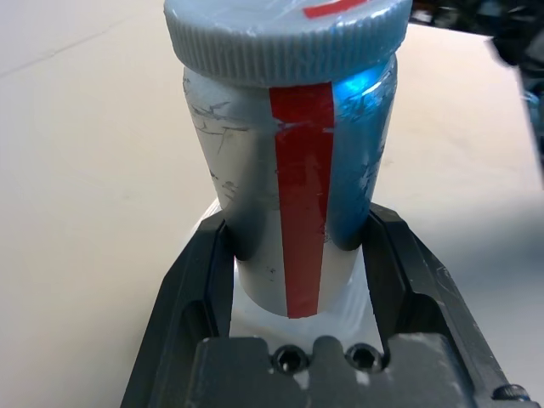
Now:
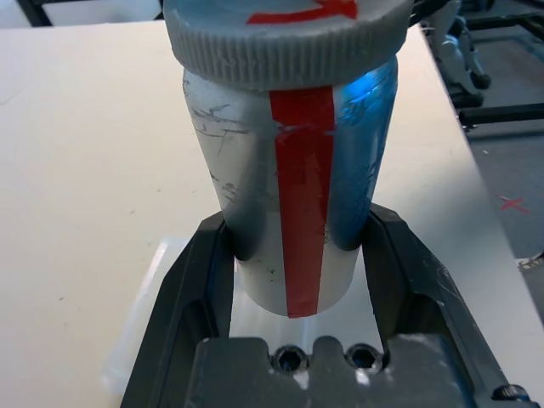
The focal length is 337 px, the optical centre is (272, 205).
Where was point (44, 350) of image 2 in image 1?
[103, 258]
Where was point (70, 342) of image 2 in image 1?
[127, 258]
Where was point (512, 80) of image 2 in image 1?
out of view
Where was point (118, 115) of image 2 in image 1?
hidden
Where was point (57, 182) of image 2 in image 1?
[141, 117]
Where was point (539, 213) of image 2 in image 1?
out of view
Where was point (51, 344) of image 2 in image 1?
[110, 254]
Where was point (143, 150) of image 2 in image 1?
hidden
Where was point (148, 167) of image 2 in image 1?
hidden
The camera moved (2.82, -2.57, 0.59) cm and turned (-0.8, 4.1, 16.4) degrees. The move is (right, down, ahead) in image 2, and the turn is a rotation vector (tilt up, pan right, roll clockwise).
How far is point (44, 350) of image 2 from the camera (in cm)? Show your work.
Same point in image 1: (103, 258)
Lens distortion: small
With the camera's turn undone = (103, 258) rotated by (0.8, -4.1, -16.4) degrees = (95, 306)
Parallax in x = 95 - 44 = 51 px
Pixels from centre = 95 - 272 = -177 px
Depth = (focal length * move right - pixels from centre * move ahead) / parallax = (337 * 2.82 - (-177) * 0.59) / 51 = (950.34 - (-104.43)) / 51 = 1054.77 / 51 = 20.7 cm
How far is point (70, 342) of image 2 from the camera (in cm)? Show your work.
Same point in image 1: (127, 258)
Lens distortion: small
With the camera's turn undone = (127, 258) rotated by (0.8, -4.1, -16.4) degrees = (119, 298)
Parallax in x = 119 - 70 = 49 px
Pixels from centre = 119 - 272 = -153 px
Depth = (focal length * move right - pixels from centre * move ahead) / parallax = (337 * 2.82 - (-153) * 0.59) / 49 = (950.34 - (-90.27)) / 49 = 1040.61 / 49 = 21.2 cm
